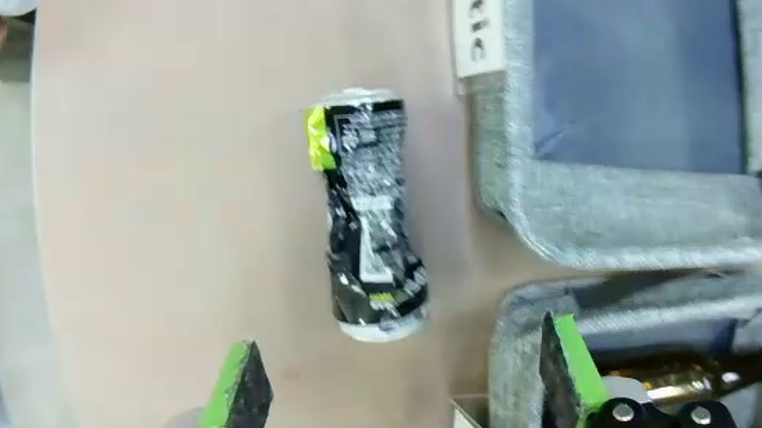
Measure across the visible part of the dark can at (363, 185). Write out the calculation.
Physical size ≈ 13.3 cm
Opposite edges: (351, 89), (384, 340)
Size in the image = √((384 − 351)² + (340 − 89)²) = 253 px
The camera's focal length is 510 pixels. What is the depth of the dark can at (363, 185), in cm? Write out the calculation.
Depth = focal length × physical size ÷ size in the image = 510 × 13.3 ÷ 253 = 26.8 cm
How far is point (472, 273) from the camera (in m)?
0.311
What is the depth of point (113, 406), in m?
0.332
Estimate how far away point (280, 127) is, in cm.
30.4
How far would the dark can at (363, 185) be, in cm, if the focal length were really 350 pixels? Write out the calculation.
Depth = focal length × physical size ÷ size in the image = 350 × 13.3 ÷ 253 = 18.4 cm
